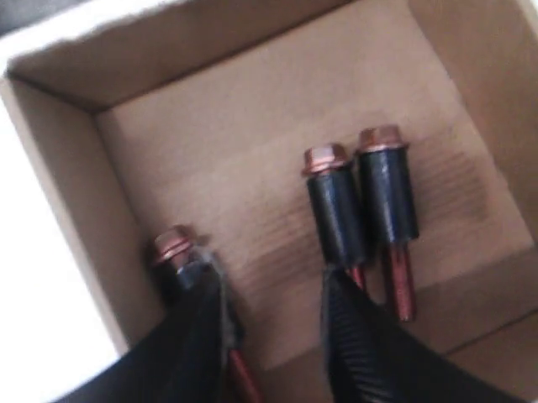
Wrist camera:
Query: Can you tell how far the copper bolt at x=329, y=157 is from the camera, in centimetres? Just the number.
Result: 14.9
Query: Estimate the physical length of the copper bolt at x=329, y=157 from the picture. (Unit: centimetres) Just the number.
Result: 1.5
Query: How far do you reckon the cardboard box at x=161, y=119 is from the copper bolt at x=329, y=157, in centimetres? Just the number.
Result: 6.9
